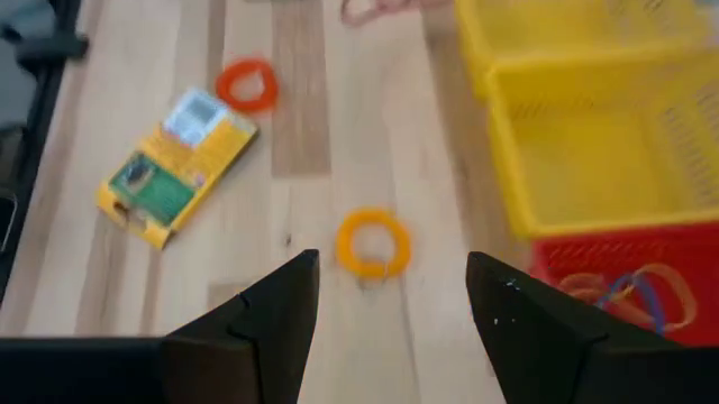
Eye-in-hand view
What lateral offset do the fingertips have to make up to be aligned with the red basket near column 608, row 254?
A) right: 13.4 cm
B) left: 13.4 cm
A
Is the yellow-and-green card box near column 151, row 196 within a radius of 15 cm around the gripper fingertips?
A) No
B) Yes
A
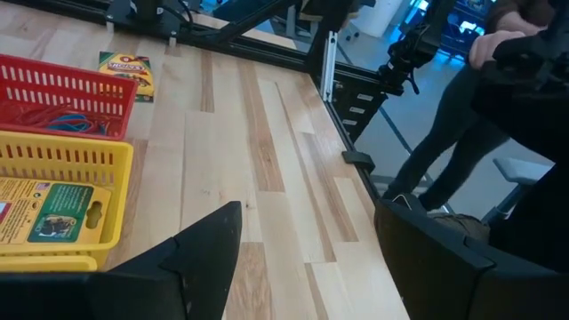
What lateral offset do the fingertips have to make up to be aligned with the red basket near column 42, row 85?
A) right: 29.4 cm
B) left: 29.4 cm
B
